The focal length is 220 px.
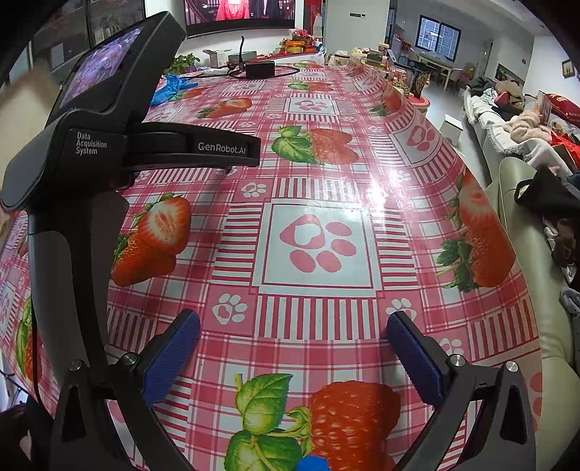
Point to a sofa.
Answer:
(514, 181)

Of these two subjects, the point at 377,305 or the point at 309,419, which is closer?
the point at 309,419

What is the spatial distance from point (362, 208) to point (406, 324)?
0.298 feet

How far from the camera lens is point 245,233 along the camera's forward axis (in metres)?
0.141

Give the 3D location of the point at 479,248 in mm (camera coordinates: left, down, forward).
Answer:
(-123, 1, 109)

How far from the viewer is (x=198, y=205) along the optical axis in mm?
155

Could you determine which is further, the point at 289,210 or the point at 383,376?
the point at 289,210

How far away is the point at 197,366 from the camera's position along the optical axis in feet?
0.306

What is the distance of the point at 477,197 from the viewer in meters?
0.115

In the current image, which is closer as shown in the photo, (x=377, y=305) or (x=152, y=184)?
(x=377, y=305)

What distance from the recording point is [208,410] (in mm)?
80

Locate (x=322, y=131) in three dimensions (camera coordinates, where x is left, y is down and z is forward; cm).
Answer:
(-3.3, -12.6, 21.7)

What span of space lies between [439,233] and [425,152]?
0.091 metres

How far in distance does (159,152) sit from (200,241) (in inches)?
2.91

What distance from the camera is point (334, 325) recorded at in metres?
0.108

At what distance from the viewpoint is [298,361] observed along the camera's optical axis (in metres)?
0.097

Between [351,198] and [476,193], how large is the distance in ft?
0.321

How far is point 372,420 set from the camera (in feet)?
0.253
